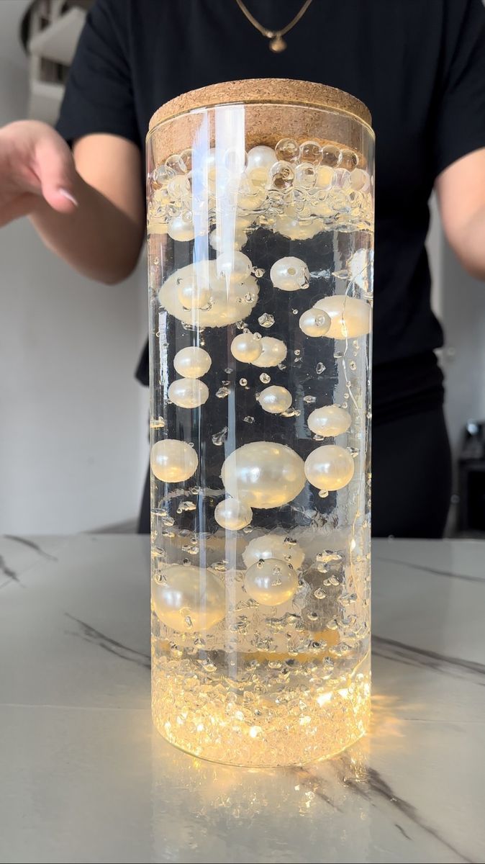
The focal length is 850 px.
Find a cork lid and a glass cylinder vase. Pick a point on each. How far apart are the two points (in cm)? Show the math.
Cork lid: at (264, 96), depth ≈ 35.2 cm
Glass cylinder vase: at (260, 422), depth ≈ 36.3 cm
Difference across the image ≈ 13.4 cm
Depth difference = 36.3 - 35.2 = 1.1 cm
Distance = √(difference across the image² + depth difference²) = √(13.4² + 1.1²) = 13.4 cm
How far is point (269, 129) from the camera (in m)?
0.355
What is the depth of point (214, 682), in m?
0.361
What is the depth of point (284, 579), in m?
0.351
